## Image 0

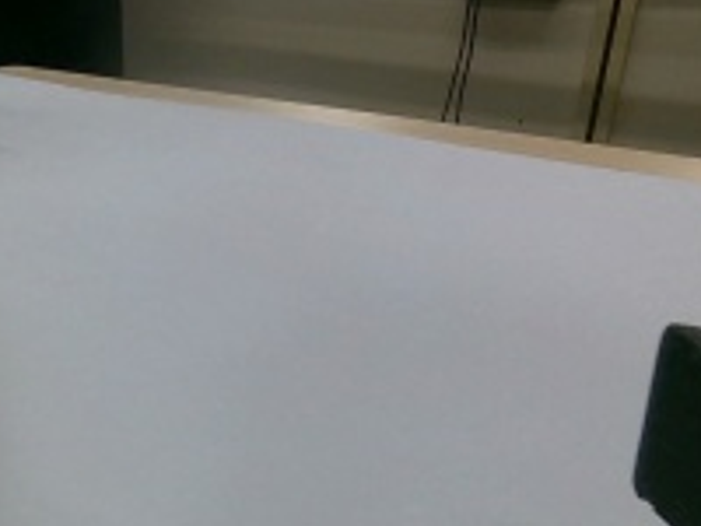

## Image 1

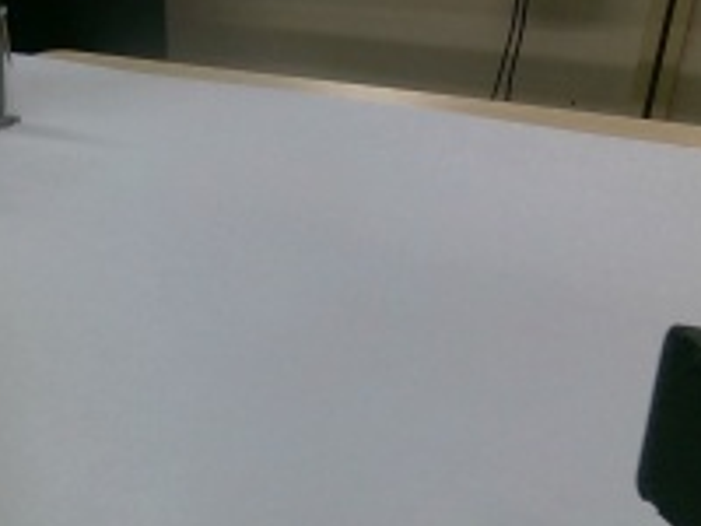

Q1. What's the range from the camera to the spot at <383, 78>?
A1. 1.687 meters, roughly.

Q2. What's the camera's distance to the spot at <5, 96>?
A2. The depth is 0.462 meters.

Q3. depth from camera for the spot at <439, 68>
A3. Somewhere near 1.630 meters.

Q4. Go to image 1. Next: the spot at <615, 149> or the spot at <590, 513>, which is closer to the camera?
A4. Looks like the spot at <590, 513>.

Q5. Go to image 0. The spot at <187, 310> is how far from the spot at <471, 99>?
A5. About 1.380 meters, straight-line.

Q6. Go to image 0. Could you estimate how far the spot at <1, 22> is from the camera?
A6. The depth is 1.346 meters.

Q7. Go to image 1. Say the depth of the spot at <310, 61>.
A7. That's 1.738 meters.

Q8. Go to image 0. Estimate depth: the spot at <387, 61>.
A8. The camera is 1.624 meters from the spot at <387, 61>.

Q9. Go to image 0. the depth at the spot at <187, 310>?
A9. Approximately 0.291 meters.

